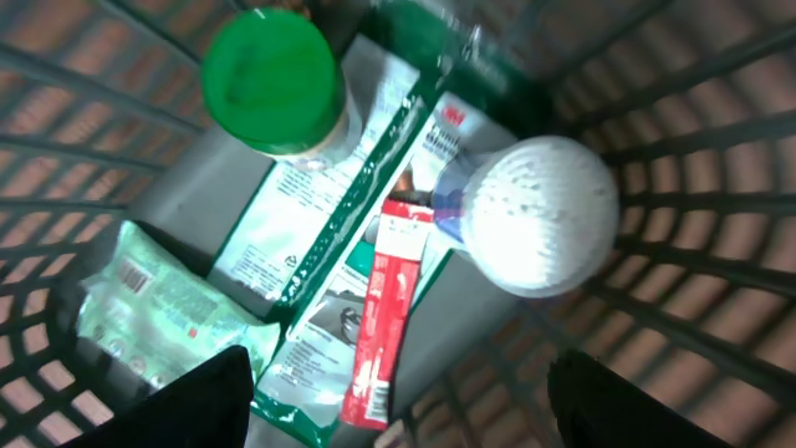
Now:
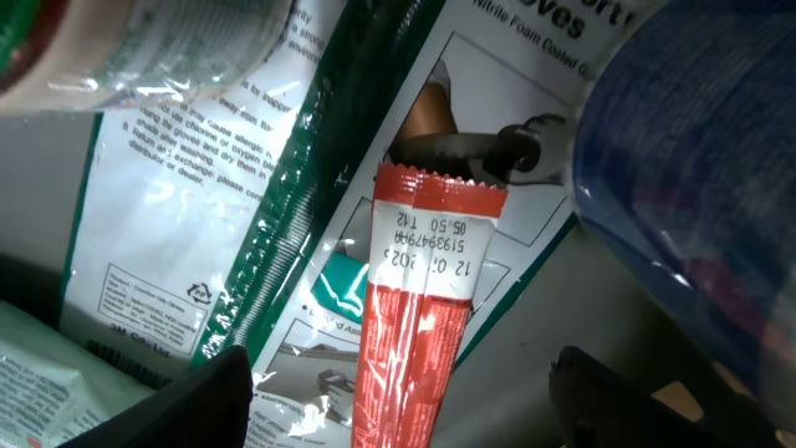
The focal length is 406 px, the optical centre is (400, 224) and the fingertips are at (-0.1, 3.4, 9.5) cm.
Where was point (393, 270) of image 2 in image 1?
[387, 245]
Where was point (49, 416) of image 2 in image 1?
[206, 316]
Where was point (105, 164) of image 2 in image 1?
[263, 196]
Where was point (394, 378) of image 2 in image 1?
[383, 304]
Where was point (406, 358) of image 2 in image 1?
[389, 292]
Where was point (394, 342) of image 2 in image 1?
[385, 283]
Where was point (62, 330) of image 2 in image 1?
[209, 282]
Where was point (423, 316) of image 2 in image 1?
[398, 269]
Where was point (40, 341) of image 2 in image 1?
[203, 282]
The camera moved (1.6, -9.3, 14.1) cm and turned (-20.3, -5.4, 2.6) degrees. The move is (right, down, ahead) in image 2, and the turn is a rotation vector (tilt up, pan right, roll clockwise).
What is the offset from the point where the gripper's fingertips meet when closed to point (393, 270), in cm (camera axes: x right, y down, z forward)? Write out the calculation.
Match in image 1: (387, 245)
Lens distortion: small
Corrected for the turn = (387, 245) rotated by (20.3, 5.4, -2.6) degrees = (424, 97)
Disparity in y = 97 - 270 = -173 px
Pixels from centre = 97 - 224 = -127 px
Depth = (focal length * move down - pixels from centre * move ahead) / disparity = (406 * (-9.3) - (-127) * 14.1) / (-173) = (-3775.8 - (-1790.7)) / (-173) = -1985.1 / (-173) = 11.5 cm
Right of the camera = (x - centre x) * depth / focal length = (393 - 400) * 11.5 / 406 = -0.2 cm
Down from the camera = (y - centre y) * depth / focal length = (270 - 224) * 11.5 / 406 = 1.3 cm
From the fingertips = (right, down, depth) - fingertips = (-0.2, 1.3, 11.5) - (-0.1, 3.4, 9.5) = (-0.1, -2.1, 2.0) cm
If I closed now, would that point be between the fingertips? no
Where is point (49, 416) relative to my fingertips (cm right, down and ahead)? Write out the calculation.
Match in image 1: (206, 316)
Lens distortion: small
Corrected for the turn = (206, 316) rotated by (20.3, 5.4, -2.6) degrees = (255, 177)
Disparity in y = 177 - 416 = -239 px
Pixels from centre = 177 - 224 = -47 px
Depth = (focal length * move down - pixels from centre * move ahead) / disparity = (406 * (-9.3) - (-47) * 14.1) / (-239) = (-3775.8 - (-662.7)) / (-239) = -3113.1 / (-239) = 13.0 cm
Right of the camera: about -11.4 cm
Down from the camera: about 6.3 cm
From the fingertips = (right, down, depth) - fingertips = (-11.4, 6.3, 13.0) - (-0.1, 3.4, 9.5) = (-11.3, 2.9, 3.5) cm
If I closed now, would that point be between the fingertips? no
